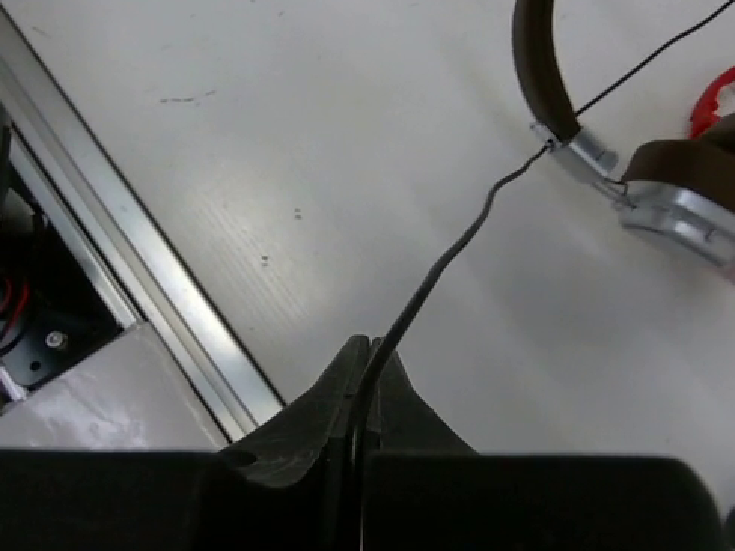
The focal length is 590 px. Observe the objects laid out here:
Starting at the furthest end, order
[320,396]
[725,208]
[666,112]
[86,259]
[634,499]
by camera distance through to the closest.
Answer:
1. [666,112]
2. [86,259]
3. [725,208]
4. [320,396]
5. [634,499]

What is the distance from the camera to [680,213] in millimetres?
278

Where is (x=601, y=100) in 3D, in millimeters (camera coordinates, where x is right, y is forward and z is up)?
(194, 479, 145)

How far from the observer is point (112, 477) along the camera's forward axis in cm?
3.4

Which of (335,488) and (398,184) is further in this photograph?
(398,184)

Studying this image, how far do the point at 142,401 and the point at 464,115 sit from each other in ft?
1.024

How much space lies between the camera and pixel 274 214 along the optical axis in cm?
42.7

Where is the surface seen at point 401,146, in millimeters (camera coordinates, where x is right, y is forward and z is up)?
(26, 451, 98)

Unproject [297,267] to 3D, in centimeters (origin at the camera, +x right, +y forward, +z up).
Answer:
(-4.9, 41.7, 0.6)

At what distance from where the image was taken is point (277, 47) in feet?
1.530

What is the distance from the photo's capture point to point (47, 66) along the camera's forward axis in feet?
1.460

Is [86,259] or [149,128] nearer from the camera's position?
[86,259]

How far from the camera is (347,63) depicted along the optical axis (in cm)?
46.7

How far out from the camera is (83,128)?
1.426 feet

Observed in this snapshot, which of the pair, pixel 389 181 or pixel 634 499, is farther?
pixel 389 181

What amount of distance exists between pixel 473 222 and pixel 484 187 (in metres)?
0.030

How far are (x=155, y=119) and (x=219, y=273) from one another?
0.128m

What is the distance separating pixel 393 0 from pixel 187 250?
0.268 metres

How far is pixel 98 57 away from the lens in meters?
0.451

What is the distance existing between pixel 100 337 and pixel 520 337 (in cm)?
28.2

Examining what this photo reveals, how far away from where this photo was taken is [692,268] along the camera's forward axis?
1.453 ft

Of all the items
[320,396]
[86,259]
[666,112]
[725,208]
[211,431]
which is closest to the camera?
[320,396]

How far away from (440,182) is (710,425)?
0.858ft
